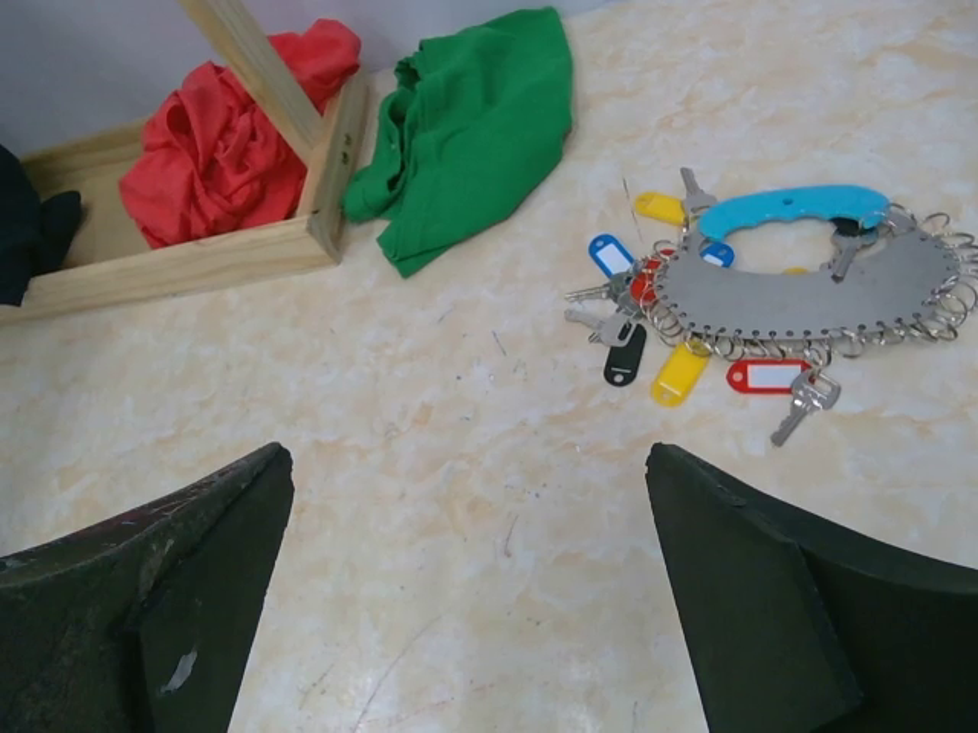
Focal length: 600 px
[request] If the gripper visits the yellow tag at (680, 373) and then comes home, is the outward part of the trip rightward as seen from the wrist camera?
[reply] Yes.
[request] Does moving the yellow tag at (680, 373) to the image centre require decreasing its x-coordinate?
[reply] Yes.
